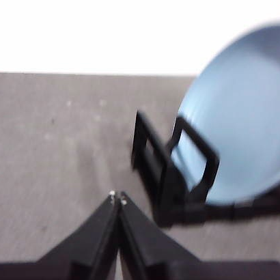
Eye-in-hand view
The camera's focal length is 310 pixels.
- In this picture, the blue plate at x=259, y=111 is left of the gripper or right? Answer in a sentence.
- Aligning the TCP with the blue plate at x=259, y=111 requires a shift to the right.
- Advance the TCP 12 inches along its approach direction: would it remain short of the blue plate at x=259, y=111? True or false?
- False
